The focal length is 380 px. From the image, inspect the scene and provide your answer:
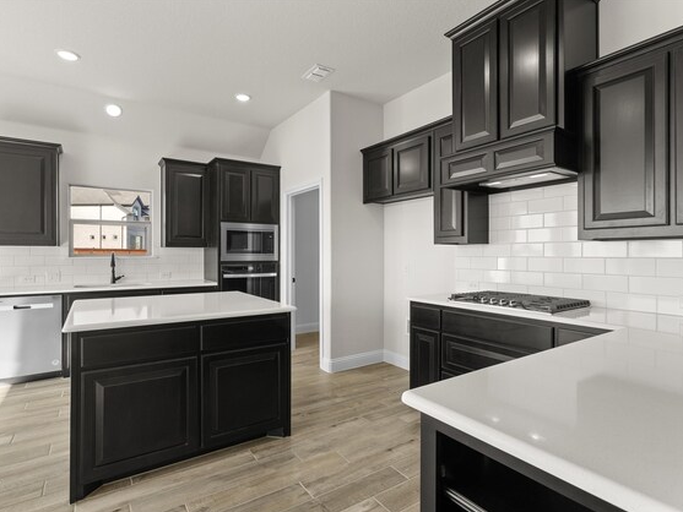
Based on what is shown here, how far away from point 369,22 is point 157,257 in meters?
3.78

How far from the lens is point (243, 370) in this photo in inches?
94.6

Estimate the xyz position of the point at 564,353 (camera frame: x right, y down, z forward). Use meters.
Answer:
(0.75, 0.33, 1.32)

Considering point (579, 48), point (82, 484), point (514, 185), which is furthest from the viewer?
point (514, 185)

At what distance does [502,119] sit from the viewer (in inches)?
99.6

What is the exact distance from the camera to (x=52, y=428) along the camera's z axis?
277 cm

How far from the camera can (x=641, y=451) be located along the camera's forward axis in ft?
2.16

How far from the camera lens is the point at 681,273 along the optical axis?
7.31ft

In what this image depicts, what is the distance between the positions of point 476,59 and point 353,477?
281 cm

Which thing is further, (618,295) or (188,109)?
(188,109)

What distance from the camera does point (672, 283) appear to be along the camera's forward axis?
2260 millimetres

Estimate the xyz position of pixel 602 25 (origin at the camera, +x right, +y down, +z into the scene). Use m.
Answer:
(1.69, -1.50, 2.55)

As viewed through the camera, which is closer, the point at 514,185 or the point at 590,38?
the point at 590,38

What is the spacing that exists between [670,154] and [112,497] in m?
3.38

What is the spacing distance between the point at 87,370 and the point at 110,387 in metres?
0.15

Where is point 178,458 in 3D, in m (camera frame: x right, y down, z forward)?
(-0.96, 1.19, 2.21)

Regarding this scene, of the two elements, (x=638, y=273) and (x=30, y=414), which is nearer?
(x=638, y=273)

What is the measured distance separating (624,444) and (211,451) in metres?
2.33

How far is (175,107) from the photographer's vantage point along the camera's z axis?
4.51m

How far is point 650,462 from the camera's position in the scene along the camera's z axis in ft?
2.04

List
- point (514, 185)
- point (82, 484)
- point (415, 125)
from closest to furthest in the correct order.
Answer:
point (82, 484)
point (514, 185)
point (415, 125)

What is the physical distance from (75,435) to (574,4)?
12.2 feet

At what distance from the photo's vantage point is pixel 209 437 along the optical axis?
2286 millimetres
